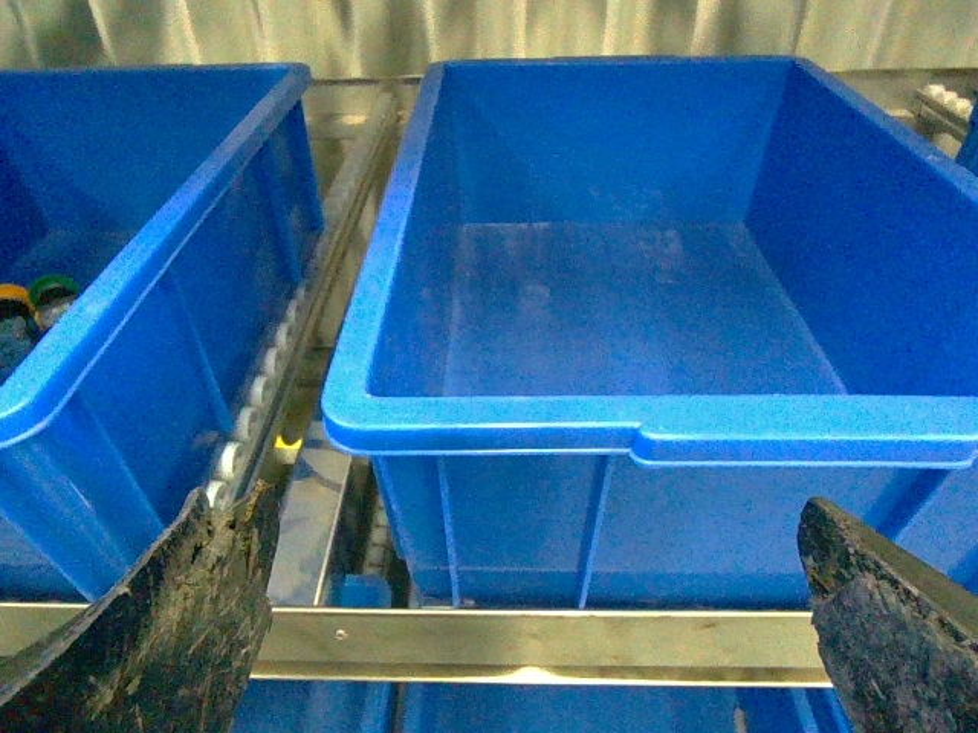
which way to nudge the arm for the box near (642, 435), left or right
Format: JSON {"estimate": "right"}
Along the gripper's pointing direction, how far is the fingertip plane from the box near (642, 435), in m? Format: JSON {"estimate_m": 0.100}
